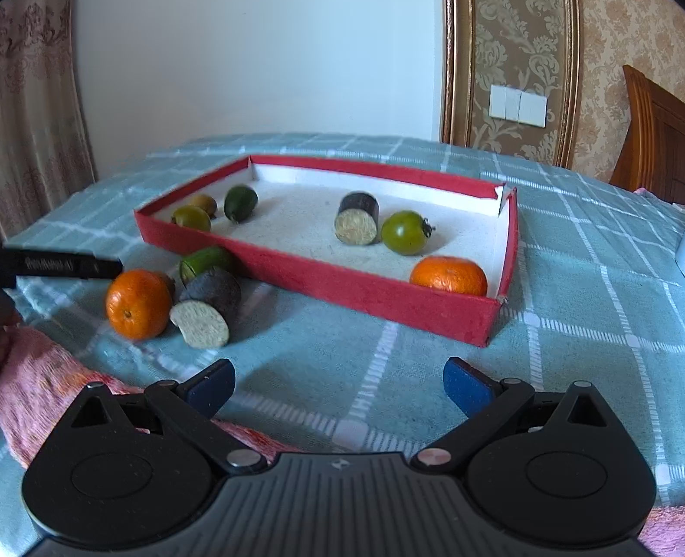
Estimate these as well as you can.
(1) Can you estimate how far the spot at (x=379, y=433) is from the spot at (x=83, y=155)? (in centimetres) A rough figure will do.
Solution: 134 centimetres
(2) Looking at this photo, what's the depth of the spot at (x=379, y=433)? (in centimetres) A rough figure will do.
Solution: 13 centimetres
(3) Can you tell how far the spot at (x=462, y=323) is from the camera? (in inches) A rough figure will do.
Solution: 6 inches
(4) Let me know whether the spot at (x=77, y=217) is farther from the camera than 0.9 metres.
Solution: No
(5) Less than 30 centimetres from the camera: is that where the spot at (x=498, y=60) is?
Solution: No
